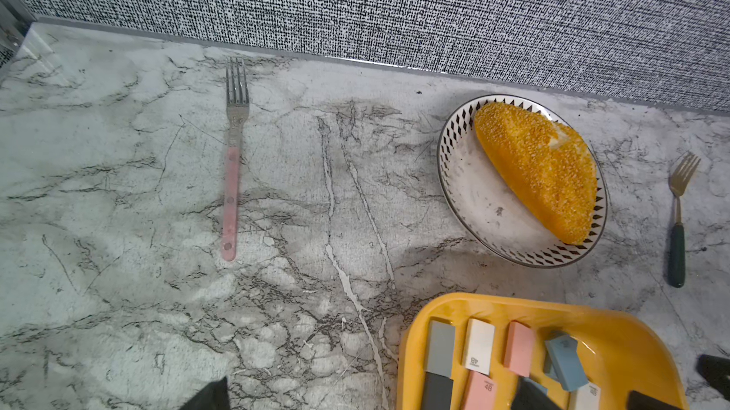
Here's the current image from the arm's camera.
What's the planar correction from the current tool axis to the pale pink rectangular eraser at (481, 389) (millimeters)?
Right by 107 mm / down by 154 mm.
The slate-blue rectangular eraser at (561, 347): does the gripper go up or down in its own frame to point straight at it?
Down.
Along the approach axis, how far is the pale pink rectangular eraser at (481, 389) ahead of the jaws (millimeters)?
115 mm.
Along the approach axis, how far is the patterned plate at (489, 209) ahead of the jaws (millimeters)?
247 mm.
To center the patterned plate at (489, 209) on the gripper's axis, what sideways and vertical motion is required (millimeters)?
Right by 145 mm / down by 43 mm.
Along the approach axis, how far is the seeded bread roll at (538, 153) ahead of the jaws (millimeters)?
227 mm.
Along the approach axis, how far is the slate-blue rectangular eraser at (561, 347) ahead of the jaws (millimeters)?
147 mm.
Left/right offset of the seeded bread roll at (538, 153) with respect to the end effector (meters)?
Right by 0.173 m.
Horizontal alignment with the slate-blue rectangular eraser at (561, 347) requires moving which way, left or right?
Right.
